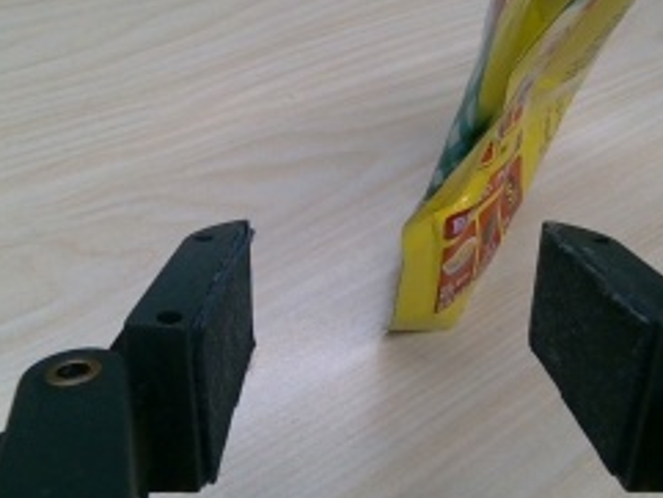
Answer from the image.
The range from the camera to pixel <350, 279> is 19.9 centimetres.
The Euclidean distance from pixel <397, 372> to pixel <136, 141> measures 13.5 centimetres.
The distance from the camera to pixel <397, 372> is 17.7 centimetres.
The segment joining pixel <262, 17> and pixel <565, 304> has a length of 24.7 centimetres.
